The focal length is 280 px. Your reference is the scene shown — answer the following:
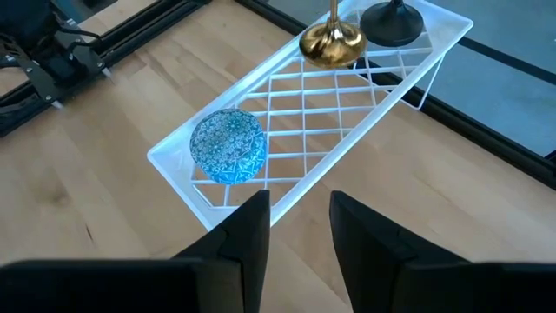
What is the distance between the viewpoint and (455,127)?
0.41 metres

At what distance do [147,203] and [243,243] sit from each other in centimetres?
39.9

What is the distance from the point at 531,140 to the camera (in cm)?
124.8

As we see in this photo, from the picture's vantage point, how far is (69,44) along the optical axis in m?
0.52

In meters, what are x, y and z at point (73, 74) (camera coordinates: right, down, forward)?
(-0.384, -0.153, 0.527)

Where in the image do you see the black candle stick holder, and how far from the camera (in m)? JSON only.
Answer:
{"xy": [391, 20], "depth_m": 0.305}

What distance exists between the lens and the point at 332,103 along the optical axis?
0.46m

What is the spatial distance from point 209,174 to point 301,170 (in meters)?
0.21

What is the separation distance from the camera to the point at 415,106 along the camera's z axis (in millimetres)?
439

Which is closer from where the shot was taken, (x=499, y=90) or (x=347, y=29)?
(x=347, y=29)

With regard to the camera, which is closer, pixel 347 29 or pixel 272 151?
pixel 347 29

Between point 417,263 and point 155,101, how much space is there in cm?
53.1

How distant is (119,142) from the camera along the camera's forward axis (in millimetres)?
476

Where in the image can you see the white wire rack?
[261, 177]

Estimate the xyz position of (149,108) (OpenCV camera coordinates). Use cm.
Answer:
(-22.8, -8.5, 50.5)

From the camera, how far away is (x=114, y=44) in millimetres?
587

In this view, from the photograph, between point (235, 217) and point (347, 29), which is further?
point (347, 29)

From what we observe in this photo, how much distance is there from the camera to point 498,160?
1.267 feet

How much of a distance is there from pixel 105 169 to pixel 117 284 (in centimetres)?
49.1
